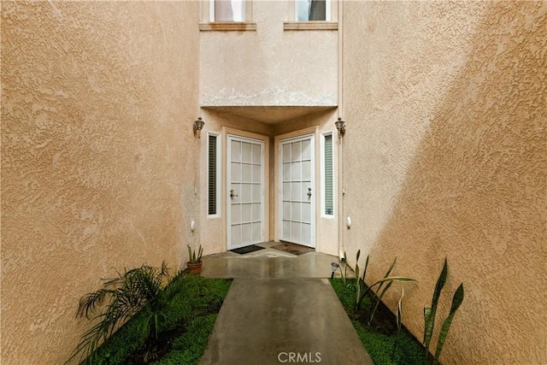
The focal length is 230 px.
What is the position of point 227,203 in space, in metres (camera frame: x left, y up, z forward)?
(0.88, -0.41, 4.41)

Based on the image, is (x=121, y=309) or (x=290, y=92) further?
(x=290, y=92)

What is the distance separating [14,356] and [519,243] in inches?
98.2

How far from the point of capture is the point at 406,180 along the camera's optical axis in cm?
204

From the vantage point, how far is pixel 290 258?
388 cm

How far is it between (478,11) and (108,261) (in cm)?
299

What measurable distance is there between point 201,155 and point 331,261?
2812 mm

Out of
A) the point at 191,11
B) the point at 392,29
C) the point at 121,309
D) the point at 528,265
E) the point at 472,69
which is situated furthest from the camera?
the point at 191,11

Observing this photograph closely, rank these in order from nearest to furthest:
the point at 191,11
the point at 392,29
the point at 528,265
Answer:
the point at 528,265 → the point at 392,29 → the point at 191,11

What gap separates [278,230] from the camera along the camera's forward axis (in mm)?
5059

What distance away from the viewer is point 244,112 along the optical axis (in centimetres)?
431

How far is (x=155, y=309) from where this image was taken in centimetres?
181

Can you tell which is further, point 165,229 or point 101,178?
point 165,229

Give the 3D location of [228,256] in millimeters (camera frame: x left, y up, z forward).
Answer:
(778, -1289, 3986)

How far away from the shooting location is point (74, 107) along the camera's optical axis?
154cm

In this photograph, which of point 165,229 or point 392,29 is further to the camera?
point 165,229

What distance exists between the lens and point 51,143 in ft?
4.51

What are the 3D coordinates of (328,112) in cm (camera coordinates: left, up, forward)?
(-99, 126, 414)

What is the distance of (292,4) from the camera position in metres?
4.07

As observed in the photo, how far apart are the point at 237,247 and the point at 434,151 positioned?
374cm

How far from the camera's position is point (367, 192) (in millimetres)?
2855

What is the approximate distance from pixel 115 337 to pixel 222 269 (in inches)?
62.6

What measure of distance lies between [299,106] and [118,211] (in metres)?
3.14
